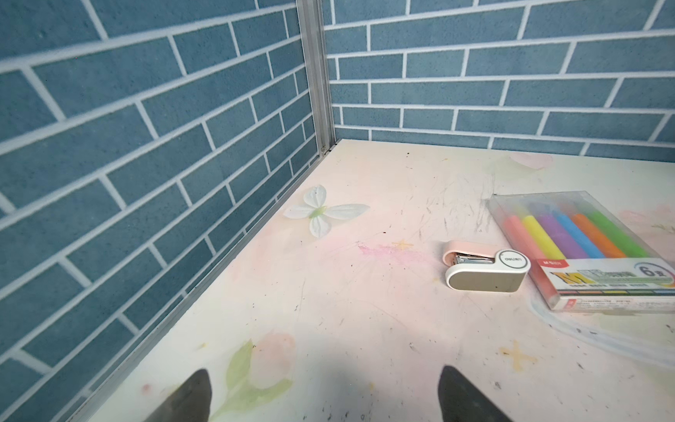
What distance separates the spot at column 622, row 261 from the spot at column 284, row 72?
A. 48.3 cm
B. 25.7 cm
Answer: A
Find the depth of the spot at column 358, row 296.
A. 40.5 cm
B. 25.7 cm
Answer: B
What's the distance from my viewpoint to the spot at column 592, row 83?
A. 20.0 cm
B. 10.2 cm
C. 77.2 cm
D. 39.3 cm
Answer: D
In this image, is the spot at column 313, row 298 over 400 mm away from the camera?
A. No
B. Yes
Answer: A
